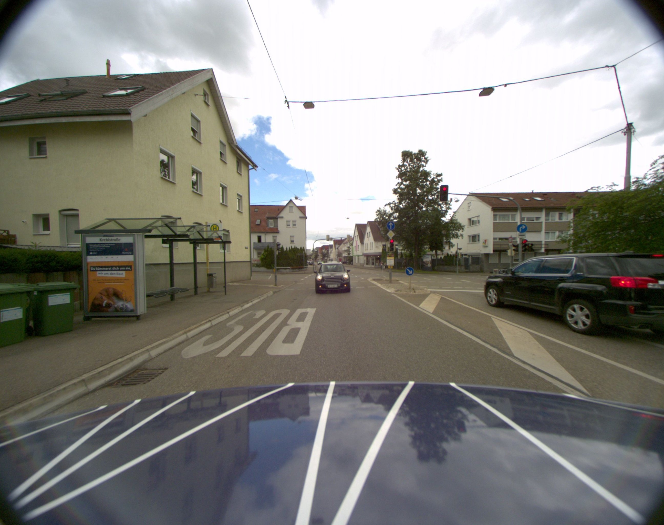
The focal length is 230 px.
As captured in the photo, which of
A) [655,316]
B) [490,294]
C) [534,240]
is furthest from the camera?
[534,240]

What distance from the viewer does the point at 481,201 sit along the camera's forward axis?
36889 mm

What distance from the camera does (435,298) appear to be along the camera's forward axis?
10.4 metres

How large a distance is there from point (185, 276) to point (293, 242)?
33.4 m

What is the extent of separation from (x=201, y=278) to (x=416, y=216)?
27.3 metres

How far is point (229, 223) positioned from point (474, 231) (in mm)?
38359

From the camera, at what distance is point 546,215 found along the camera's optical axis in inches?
1374

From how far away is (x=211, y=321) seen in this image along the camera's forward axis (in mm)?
6395

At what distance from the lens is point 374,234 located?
55.1 metres

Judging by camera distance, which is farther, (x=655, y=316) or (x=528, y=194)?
(x=528, y=194)

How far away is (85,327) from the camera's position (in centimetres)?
576

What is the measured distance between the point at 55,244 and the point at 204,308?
704 centimetres

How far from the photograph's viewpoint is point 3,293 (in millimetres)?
4606

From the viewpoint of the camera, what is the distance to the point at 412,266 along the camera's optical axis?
40.1 metres

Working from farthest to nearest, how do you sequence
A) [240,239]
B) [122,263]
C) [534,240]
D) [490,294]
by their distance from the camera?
[534,240], [240,239], [490,294], [122,263]

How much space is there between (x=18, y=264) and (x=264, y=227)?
37928 millimetres

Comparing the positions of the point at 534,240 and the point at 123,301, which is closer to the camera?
the point at 123,301

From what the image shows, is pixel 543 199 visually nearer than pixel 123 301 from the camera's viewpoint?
No

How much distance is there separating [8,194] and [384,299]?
52.5 feet

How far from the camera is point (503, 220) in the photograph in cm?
3540

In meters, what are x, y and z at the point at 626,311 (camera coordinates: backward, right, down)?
(-4.03, 5.07, 0.80)

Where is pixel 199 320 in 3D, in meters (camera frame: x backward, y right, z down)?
(-6.50, -3.72, 1.53)

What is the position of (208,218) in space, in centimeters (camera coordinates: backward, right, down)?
(-1380, -740, -278)
